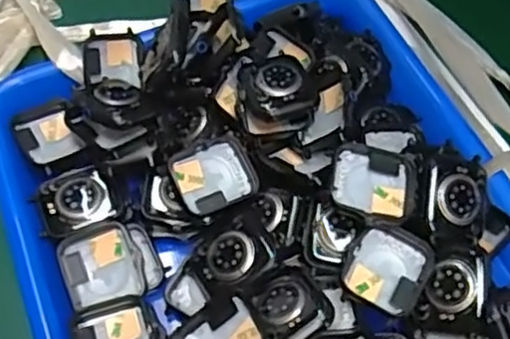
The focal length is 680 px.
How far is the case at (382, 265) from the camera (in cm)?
32.7
